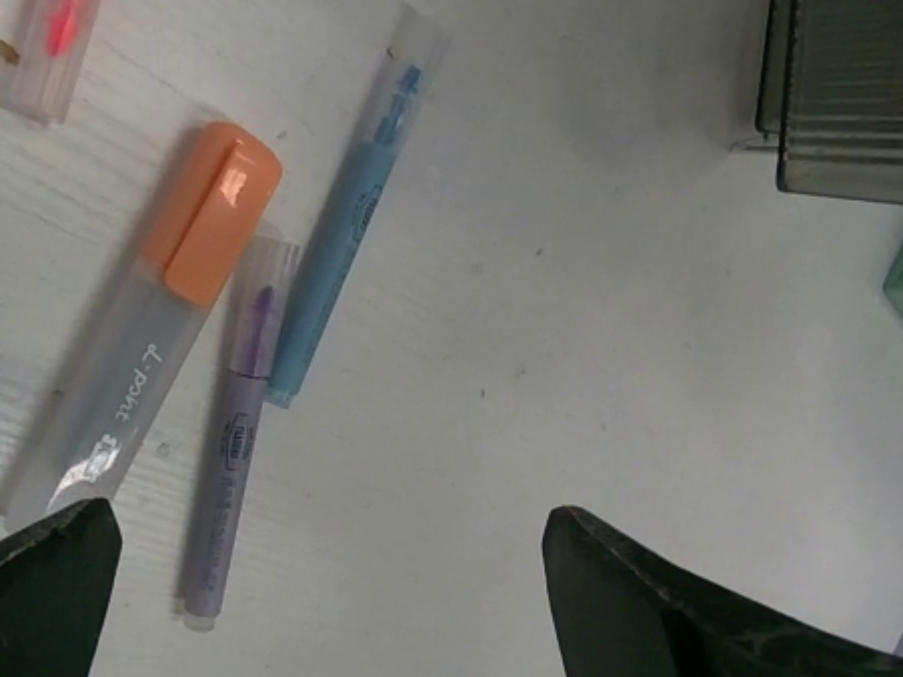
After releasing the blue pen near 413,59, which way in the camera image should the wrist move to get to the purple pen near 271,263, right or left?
left
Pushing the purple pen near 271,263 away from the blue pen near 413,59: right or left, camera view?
left
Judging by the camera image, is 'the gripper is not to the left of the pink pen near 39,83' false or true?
true
